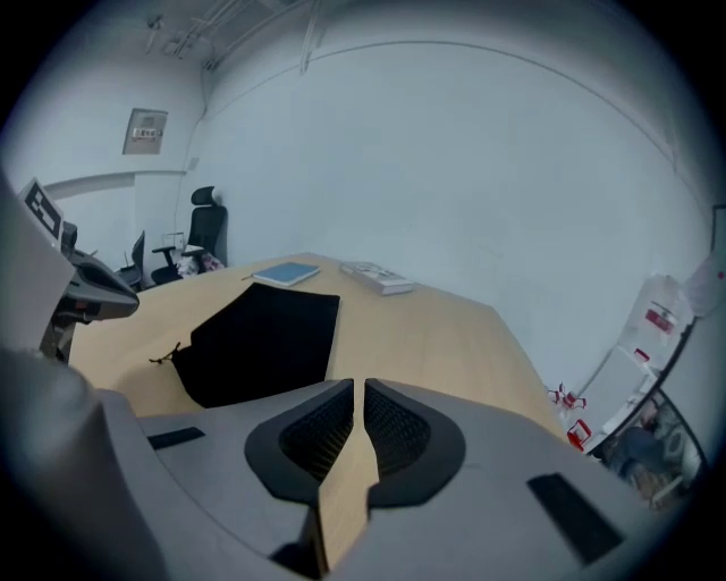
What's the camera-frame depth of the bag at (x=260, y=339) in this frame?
27 centimeters.
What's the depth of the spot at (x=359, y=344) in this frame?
31 centimeters.
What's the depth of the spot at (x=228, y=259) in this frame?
138 centimeters.
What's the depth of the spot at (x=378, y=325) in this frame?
38 centimeters.
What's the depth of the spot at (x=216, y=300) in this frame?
34 centimeters.
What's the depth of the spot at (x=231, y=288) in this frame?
40 centimeters.
